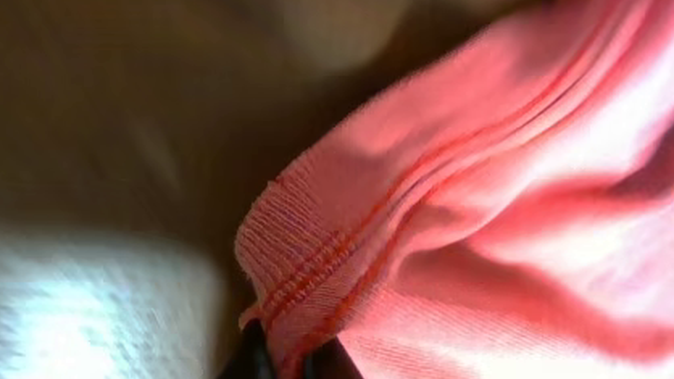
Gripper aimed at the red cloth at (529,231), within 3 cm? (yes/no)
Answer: No.
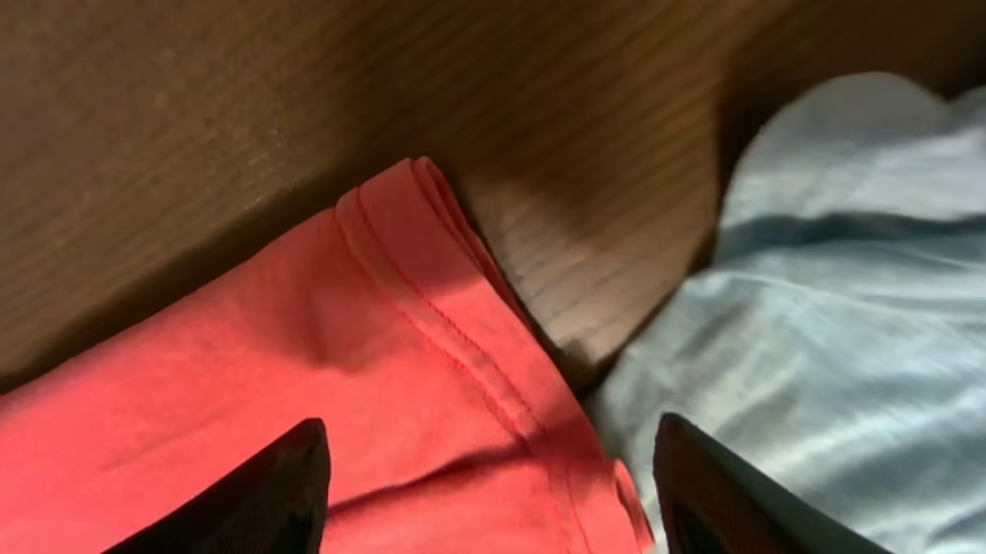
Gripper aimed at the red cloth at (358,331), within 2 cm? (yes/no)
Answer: No.
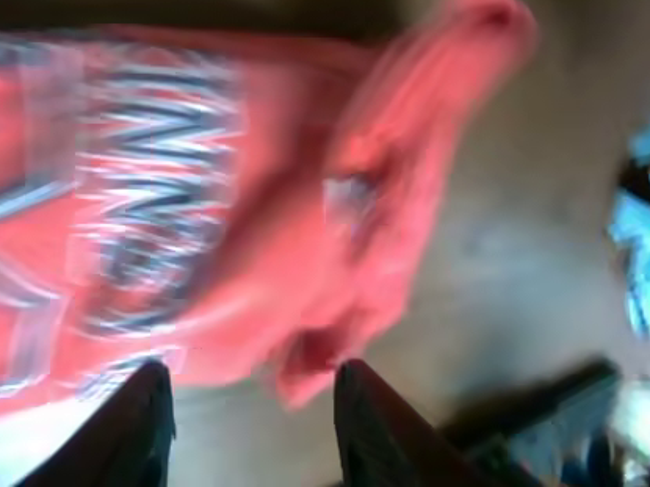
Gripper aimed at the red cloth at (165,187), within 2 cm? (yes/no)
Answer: No.
